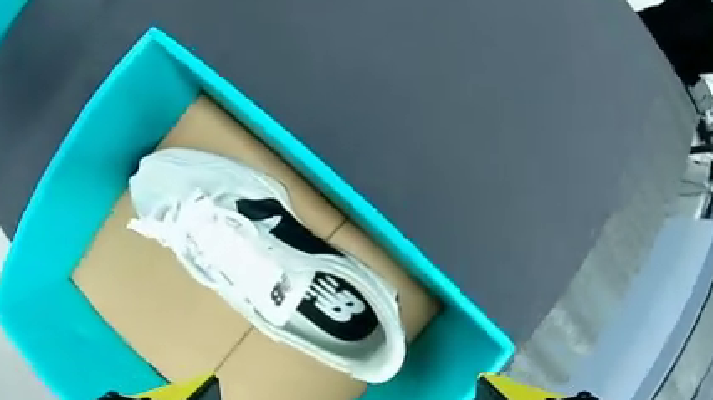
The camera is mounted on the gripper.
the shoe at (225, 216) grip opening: 3.3 in
